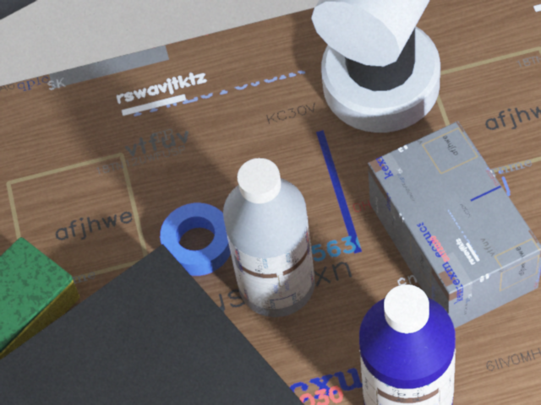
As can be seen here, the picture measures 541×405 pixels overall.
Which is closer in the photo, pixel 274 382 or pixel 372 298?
pixel 274 382

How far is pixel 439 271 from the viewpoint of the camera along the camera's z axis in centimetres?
123.1

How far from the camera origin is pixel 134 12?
258.4cm

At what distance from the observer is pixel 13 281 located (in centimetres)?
129.0

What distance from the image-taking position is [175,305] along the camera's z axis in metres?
1.25

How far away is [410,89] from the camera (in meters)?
1.35

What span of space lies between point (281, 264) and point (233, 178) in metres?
0.16

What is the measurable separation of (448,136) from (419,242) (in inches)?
3.87

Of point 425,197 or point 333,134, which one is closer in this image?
point 425,197

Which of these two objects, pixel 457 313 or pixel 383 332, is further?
pixel 457 313

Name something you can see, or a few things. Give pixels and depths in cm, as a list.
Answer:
- box (454, 224): 125.0 cm

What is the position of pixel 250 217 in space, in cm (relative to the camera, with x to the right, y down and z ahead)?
(-1.4, 1.1, 118.5)

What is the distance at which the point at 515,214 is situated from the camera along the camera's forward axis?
1250 mm

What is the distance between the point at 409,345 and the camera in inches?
44.28

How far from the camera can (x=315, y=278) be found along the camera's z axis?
4.306 ft

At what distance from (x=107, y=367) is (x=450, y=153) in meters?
0.32

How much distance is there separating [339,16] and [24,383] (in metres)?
0.37

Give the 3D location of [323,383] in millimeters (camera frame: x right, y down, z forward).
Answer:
(41, 141, 1266)
